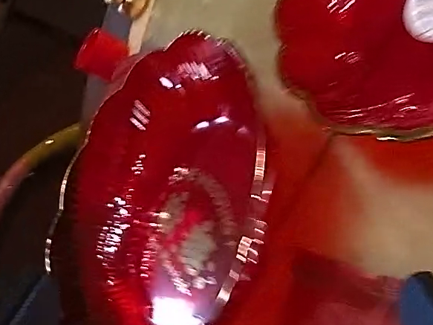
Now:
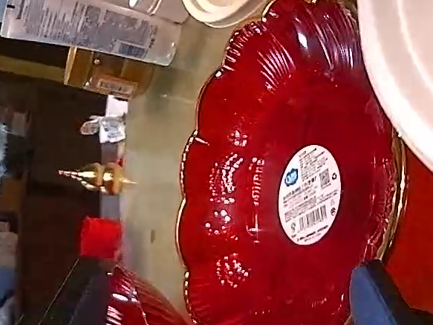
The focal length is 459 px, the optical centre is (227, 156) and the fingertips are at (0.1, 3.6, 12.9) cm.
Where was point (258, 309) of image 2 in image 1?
[357, 87]
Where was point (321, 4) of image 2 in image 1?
out of view
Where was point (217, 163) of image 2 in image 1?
out of view
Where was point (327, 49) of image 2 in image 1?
out of view
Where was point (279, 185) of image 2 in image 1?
out of view
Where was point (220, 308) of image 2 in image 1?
[315, 79]
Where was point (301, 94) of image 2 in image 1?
out of view
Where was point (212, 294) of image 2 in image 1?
[308, 66]
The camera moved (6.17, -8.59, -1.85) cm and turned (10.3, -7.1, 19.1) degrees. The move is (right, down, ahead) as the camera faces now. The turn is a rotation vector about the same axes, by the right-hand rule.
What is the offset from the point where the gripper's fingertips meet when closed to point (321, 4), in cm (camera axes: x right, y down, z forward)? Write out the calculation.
Match in image 1: out of view, so can't triangulate
Estimated depth ~ 16.2 cm
Right of the camera ~ 3.5 cm
Down from the camera ~ -5.7 cm
From the fingertips = (right, down, depth) - fingertips = (3.5, -5.7, 16.2) - (0.1, 3.6, 12.9) = (3.4, -9.3, 3.3) cm
Is that point where the fingertips would close? no
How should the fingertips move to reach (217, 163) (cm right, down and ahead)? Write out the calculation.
Match in image 1: out of view, so can't triangulate
Estimated depth ~ 24.2 cm
Right of the camera = (x - centre x) * depth / focal length = (217 - 227) * 24.2 / 459 = -0.5 cm
Down from the camera = (y - centre y) * depth / focal length = (163 - 156) * 24.2 / 459 = 0.4 cm
From the fingertips = (right, down, depth) - fingertips = (-0.5, 0.4, 24.2) - (0.1, 3.6, 12.9) = (-0.6, -3.2, 11.3) cm
Is that point where the fingertips would close? no
